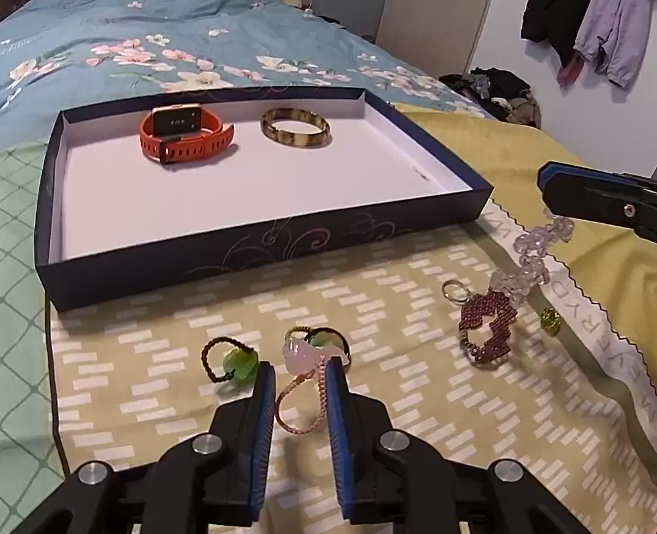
How far is pixel (449, 131) from where the picture was taken, in inches?
Answer:
16.1
How far is pixel (76, 448) from where the picture was taken, in inches?
Answer:
4.2
How far is pixel (573, 129) from where the picture was taken, in inches?
Answer:
54.1
How far is pixel (245, 96) from where the picture was taken, in inches?
Answer:
12.2
